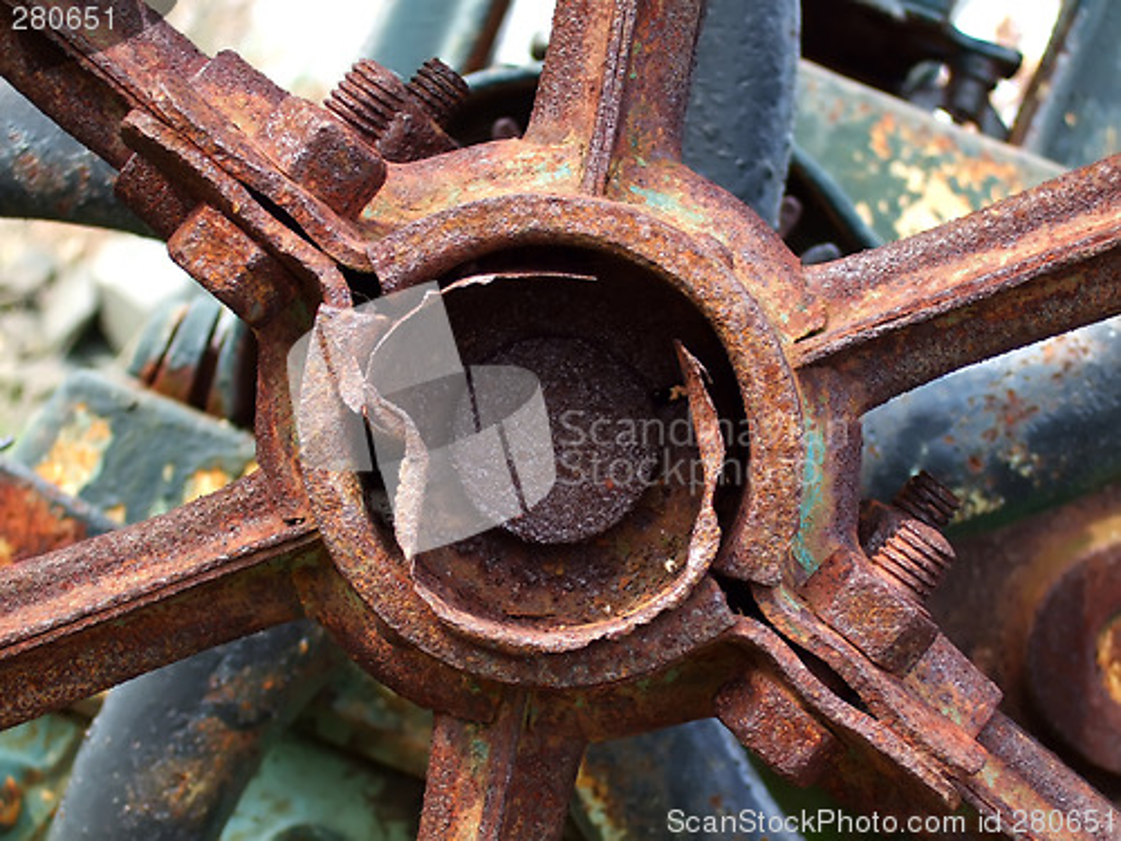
Query: How far would I have to move to get from the surface at 418,310 to the central hub hole at 581,438 in a straight line?
Result: 6.5 cm.
Query: Please verify whether the lens is less than 100 cm from the central hub hole at 581,438.
Result: Yep.
Query: Find the depth of the surface at 837,337.
Result: 58.0 cm.
Query: Distance from the surface at 837,337 to the surface at 357,521?
Result: 13.5 cm.
Query: Quick one: depth of the surface at 418,310?
Result: 56.9 cm.
Query: For this image, determine the depth of the surface at 357,521.
Result: 56.0 cm.
Query: How far into the scene is the surface at 958,402, counting from the camera?
Result: 76.9 cm.
